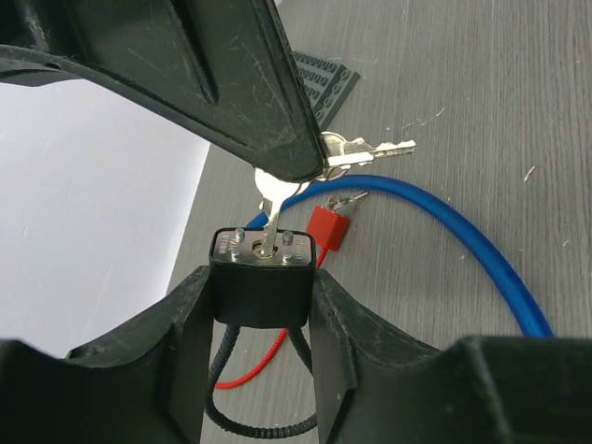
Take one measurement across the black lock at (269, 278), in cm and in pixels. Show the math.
True size ~ 3.2 cm
Edges: (209, 276), (312, 281)
Apparent size = sqrt((312 - 209)**2 + (281 - 276)**2) = 103 px
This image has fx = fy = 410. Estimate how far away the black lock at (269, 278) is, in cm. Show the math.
Depth = focal length * true size / apparent size = 410 * 3.2 / 103 = 12.7 cm
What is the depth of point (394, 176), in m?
0.327
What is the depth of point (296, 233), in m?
0.134
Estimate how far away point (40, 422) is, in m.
0.039
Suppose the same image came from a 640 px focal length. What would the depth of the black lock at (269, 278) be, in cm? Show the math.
Depth = focal length * true size / apparent size = 640 * 3.2 / 103 = 19.9 cm
